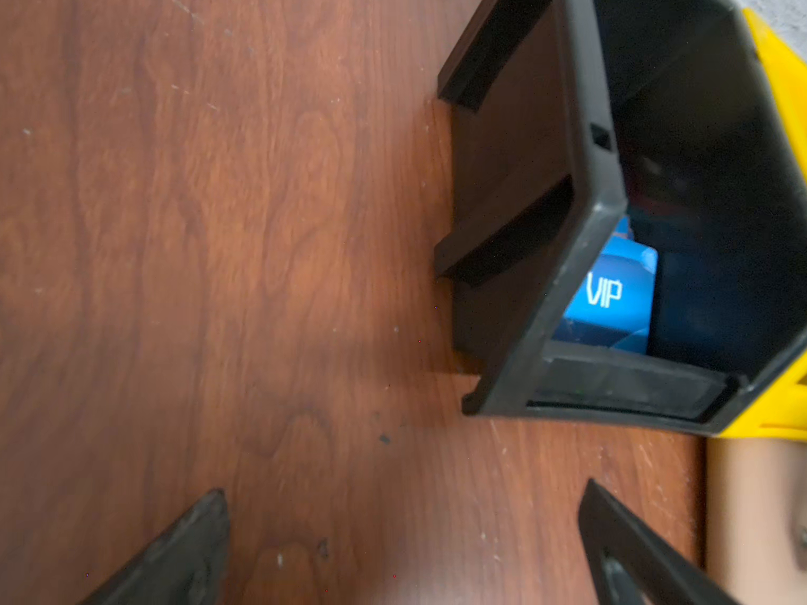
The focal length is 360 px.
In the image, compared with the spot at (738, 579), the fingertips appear higher.
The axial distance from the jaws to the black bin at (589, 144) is 2.8 cm.
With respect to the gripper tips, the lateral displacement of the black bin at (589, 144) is 4.3 cm to the right.
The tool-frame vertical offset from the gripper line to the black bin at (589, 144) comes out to 8.0 cm up.
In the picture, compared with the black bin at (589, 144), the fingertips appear lower.
